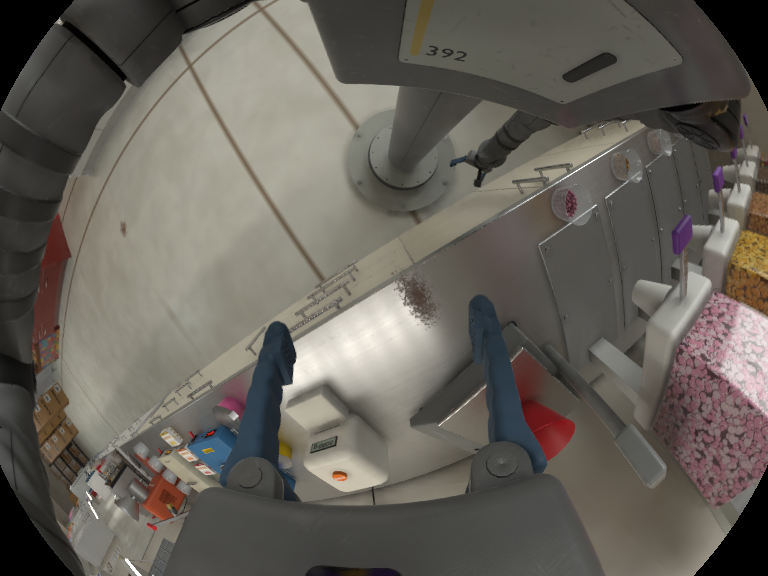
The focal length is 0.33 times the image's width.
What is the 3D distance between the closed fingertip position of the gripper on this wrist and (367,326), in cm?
32.1

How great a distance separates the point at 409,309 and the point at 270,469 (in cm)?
42.9

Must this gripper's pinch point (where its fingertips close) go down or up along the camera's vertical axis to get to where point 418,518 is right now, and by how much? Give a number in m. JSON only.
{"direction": "down", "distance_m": 0.020}

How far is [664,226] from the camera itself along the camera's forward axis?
413mm

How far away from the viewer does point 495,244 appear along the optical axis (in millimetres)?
443

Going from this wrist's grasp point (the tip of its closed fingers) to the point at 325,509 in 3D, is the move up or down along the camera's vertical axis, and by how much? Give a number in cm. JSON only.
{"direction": "down", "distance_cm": 2.3}

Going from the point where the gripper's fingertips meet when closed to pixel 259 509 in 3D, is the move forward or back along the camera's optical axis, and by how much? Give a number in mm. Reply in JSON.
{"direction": "back", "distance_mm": 135}

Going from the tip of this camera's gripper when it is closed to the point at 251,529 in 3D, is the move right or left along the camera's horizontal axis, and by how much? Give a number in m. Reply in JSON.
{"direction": "left", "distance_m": 0.026}

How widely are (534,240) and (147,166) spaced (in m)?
2.186

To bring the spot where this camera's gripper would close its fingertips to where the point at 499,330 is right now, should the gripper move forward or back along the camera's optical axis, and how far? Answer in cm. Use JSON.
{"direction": "back", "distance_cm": 4.6}

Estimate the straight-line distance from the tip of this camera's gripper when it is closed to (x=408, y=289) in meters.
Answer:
0.298

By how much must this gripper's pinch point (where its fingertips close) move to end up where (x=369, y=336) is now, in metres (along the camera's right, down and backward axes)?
(-0.025, 0.068, -0.324)

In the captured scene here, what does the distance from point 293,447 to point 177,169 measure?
5.530 feet

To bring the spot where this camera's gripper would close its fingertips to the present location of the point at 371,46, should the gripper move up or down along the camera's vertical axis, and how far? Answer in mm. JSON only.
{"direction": "up", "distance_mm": 229}

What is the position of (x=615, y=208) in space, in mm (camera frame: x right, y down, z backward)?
(549, -189, -406)

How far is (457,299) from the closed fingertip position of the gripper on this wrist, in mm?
335

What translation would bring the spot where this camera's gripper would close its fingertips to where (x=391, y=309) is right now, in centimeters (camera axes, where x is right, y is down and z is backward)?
(1.8, 1.2, -30.6)

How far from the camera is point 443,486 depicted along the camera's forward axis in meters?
0.606

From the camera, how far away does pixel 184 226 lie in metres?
1.241

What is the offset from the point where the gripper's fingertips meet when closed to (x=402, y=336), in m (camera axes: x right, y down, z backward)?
(0.041, 0.068, -0.325)
